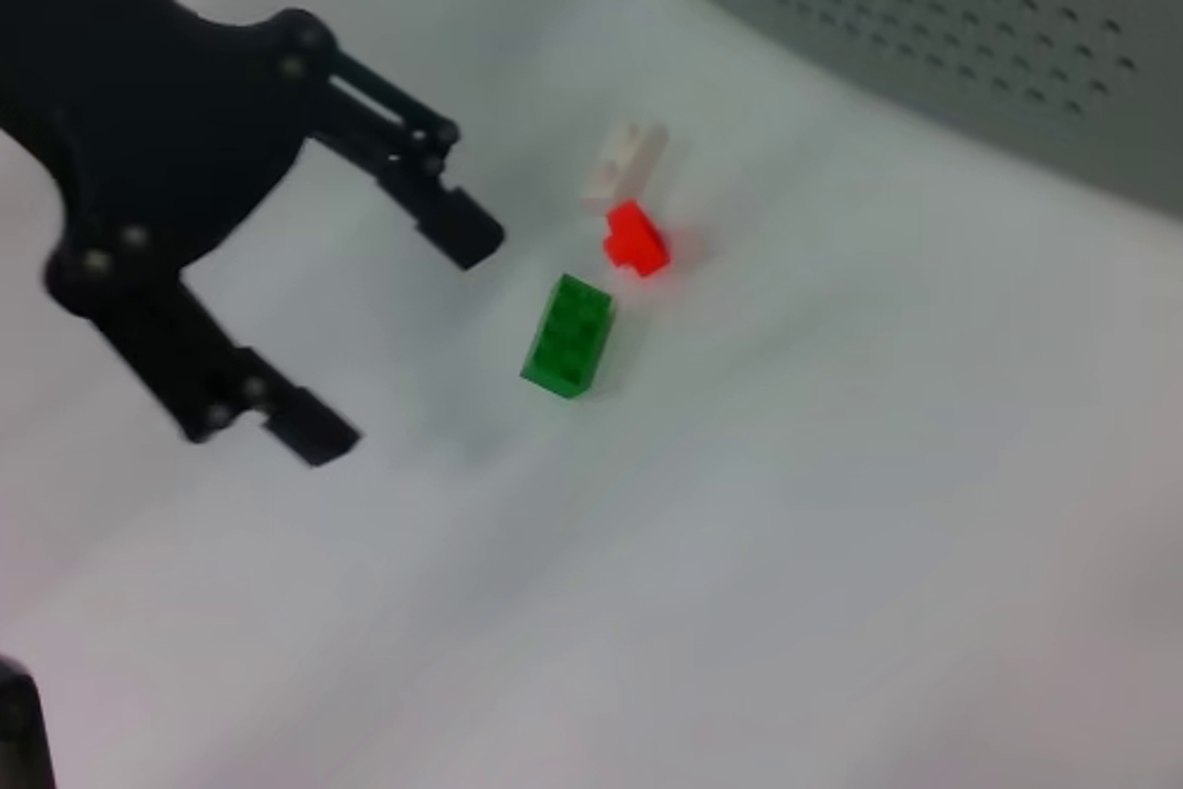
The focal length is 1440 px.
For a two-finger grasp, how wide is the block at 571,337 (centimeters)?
1.8 centimetres
